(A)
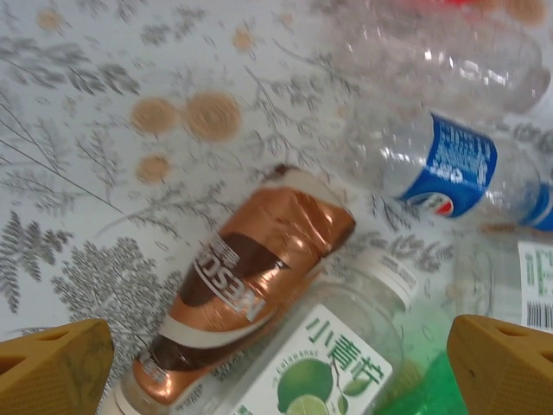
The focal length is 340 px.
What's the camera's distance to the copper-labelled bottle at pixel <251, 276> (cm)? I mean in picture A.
16.3
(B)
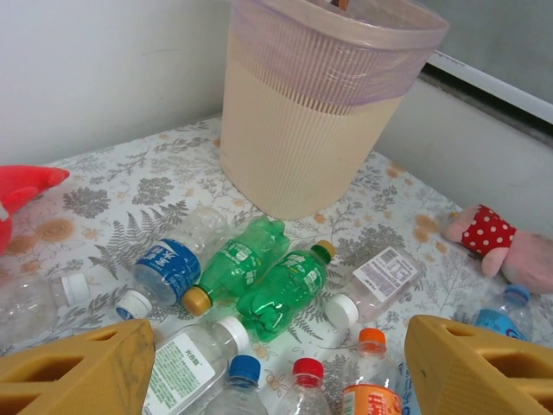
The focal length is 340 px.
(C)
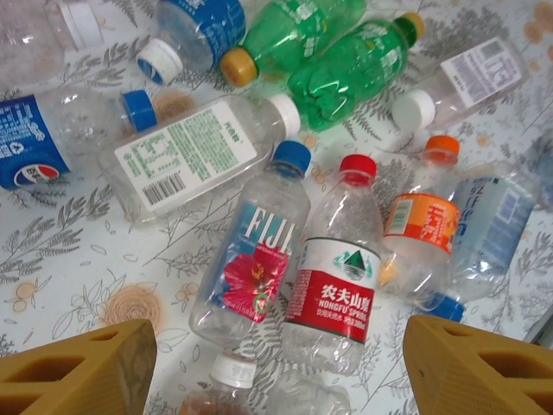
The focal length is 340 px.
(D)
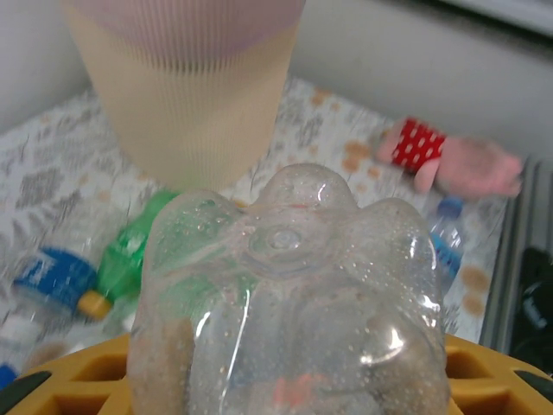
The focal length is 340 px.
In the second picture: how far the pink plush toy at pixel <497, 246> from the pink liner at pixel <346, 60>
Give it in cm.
42.1
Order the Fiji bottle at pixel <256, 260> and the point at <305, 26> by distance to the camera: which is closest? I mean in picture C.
Fiji bottle at pixel <256, 260>
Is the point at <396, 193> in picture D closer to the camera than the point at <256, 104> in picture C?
no
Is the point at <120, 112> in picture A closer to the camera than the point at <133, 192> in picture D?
yes
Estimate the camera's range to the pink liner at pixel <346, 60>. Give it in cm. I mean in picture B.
33.3
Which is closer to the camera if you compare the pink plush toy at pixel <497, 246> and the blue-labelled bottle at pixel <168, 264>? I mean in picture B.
blue-labelled bottle
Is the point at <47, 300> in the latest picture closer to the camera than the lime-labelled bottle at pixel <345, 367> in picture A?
no
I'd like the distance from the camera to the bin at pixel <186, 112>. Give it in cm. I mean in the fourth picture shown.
35.5
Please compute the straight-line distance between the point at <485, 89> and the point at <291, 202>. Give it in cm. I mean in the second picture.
48.7
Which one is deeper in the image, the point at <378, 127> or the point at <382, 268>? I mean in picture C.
point at <378, 127>
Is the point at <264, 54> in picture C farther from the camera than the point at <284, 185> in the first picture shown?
yes
